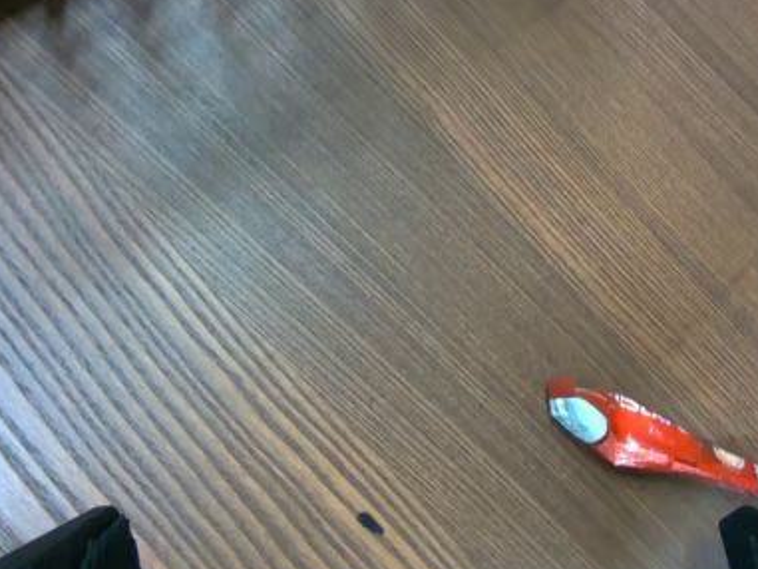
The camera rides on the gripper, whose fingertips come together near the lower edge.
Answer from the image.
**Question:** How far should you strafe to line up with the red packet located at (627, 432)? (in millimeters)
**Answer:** 77 mm to the right

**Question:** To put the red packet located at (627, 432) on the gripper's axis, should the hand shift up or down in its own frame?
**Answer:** down

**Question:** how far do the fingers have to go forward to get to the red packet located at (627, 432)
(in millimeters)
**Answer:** 168 mm

